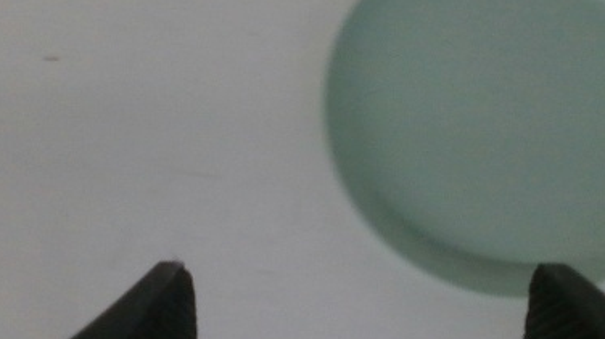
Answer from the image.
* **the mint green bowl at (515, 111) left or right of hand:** right
